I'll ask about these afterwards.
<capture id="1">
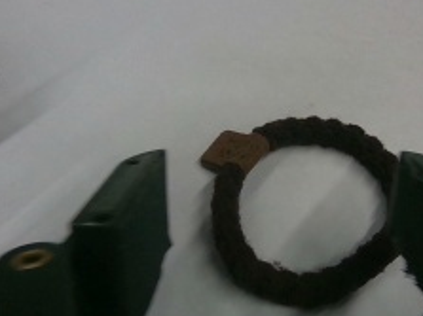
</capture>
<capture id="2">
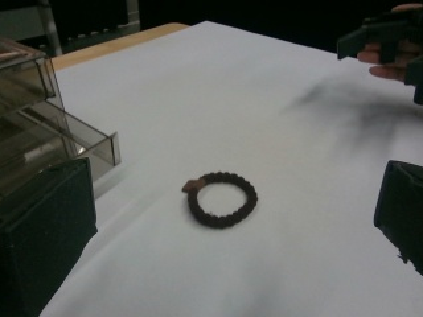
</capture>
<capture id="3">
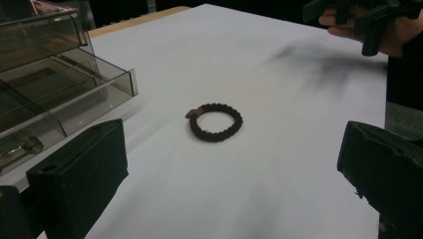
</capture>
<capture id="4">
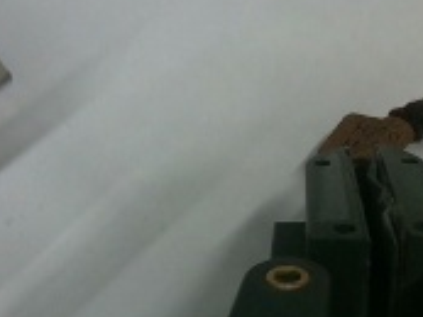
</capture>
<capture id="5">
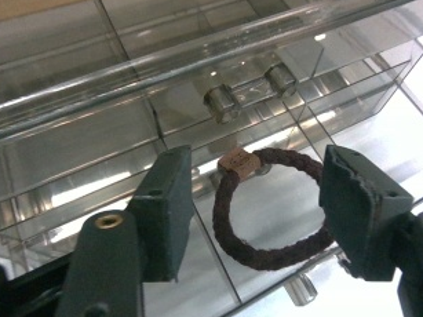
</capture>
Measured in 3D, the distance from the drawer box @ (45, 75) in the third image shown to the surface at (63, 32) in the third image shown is 47 mm.
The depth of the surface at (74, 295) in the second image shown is 181 mm.
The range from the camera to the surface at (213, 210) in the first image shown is 117 mm.
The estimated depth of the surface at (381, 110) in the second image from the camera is 399 mm.
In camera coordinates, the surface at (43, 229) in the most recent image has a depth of 177 mm.
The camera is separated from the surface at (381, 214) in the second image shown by 78 mm.
